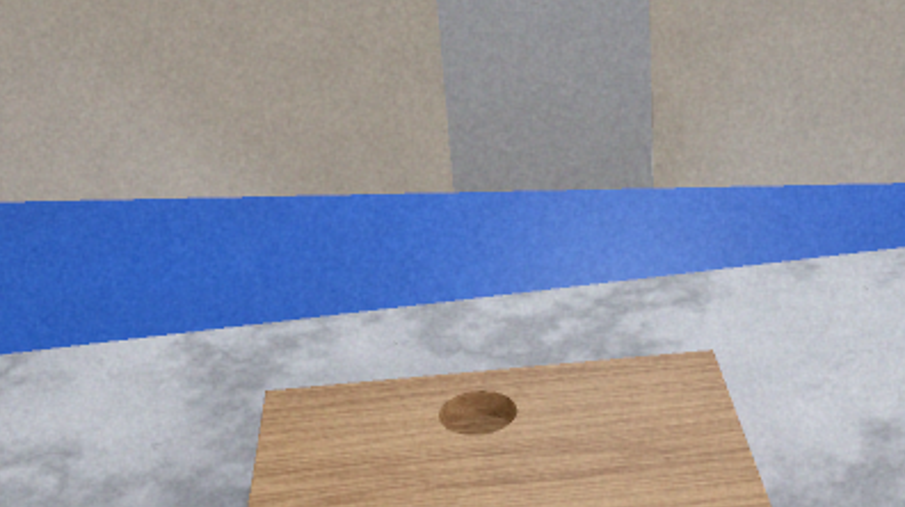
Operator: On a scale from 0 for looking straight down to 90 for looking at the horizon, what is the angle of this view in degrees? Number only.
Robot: 63
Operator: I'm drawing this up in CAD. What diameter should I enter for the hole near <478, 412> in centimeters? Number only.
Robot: 2.7
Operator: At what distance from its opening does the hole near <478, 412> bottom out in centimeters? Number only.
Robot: 1.0
